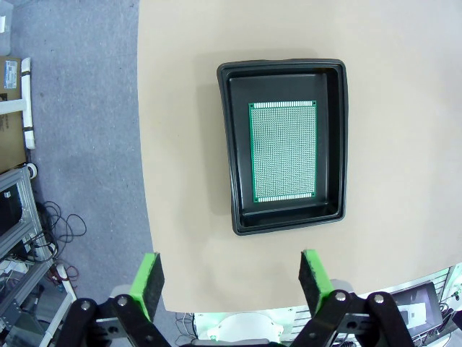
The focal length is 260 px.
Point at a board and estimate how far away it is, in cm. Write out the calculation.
Pixel: (283, 151)
Endpoints: (282, 101), (285, 199)
Span in the image = sqrt((285 - 282)**2 + (199 - 101)**2) = 98 px
Real span ~ 11.9 cm
Depth = focal length * real span / span in the image = 260 * 11.9 / 98 = 31.6 cm
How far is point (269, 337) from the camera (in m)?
0.52
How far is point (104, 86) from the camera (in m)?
1.06
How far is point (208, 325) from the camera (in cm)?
54.8
